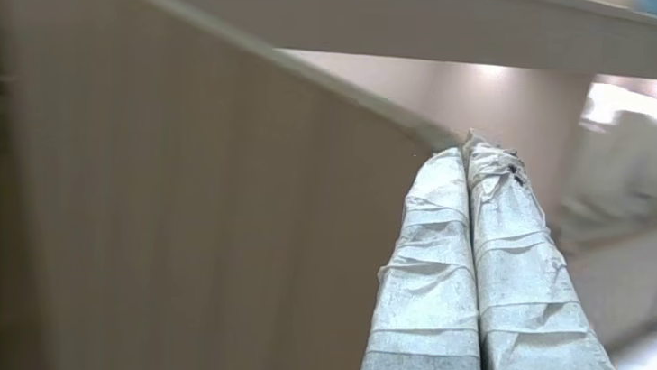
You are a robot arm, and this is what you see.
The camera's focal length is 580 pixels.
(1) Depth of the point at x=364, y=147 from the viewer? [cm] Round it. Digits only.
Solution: 16
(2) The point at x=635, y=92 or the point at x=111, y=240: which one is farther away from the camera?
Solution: point at x=635, y=92
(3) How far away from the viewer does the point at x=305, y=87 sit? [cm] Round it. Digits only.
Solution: 18
